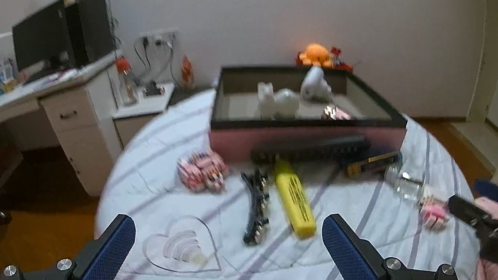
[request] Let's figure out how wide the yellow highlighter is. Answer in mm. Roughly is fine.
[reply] 25
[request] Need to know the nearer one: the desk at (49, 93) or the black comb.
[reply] black comb
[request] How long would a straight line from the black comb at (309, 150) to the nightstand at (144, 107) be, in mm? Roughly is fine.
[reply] 1031
